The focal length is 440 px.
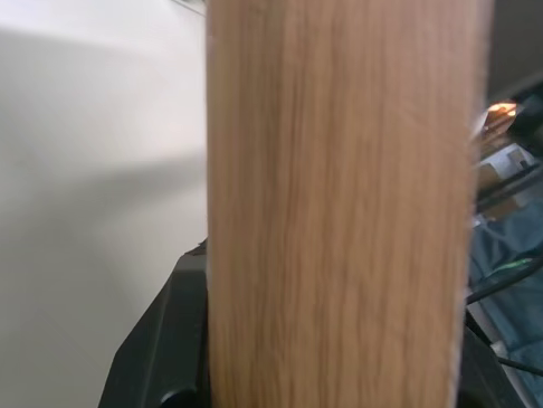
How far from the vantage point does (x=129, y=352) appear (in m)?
0.064

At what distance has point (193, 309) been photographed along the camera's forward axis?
6.8 centimetres

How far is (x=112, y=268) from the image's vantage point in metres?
0.177

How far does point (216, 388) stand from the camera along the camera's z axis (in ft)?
0.192

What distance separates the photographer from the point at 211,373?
0.059m

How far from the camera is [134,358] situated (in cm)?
6.3

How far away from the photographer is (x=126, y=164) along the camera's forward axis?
0.224 m

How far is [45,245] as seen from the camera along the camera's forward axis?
0.156 meters

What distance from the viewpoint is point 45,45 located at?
220 millimetres
